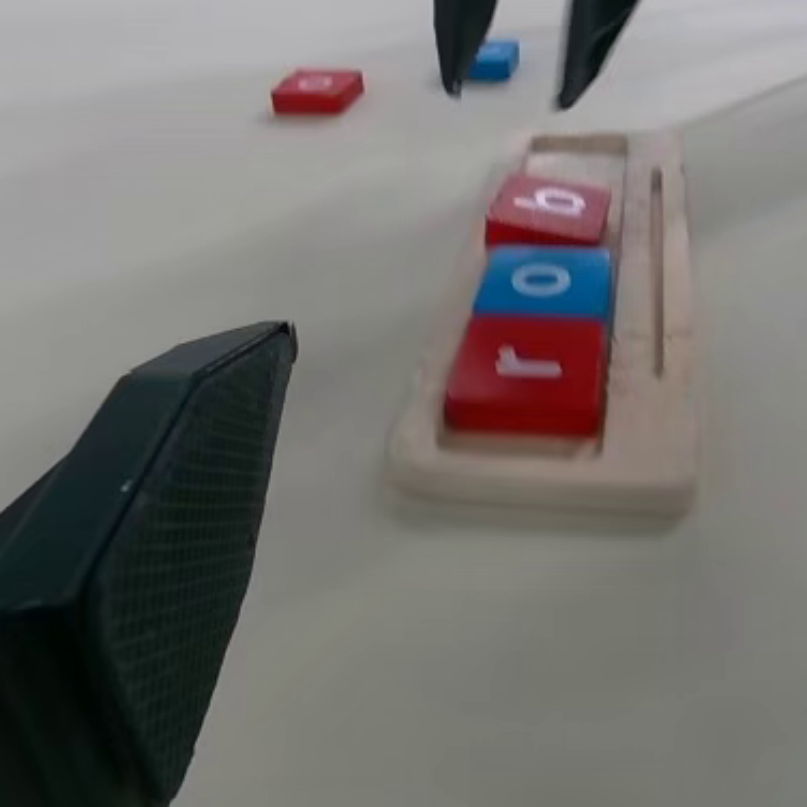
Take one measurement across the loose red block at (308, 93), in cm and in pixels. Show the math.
Physical size ≈ 3.6 cm
Opposite edges: (271, 93), (363, 93)
Size in the image = 363 - 271 = 92 px
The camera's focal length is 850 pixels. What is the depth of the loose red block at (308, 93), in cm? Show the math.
Distance from the camera = focal length · physical size / size in the image = 850 · 3.6 / 92 = 33.3 cm
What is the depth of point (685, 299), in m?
0.197
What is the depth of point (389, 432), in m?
0.172
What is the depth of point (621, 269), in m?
0.210
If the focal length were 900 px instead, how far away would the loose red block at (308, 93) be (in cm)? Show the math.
Distance from the camera = focal length · physical size / size in the image = 900 · 3.6 / 92 = 35.2 cm
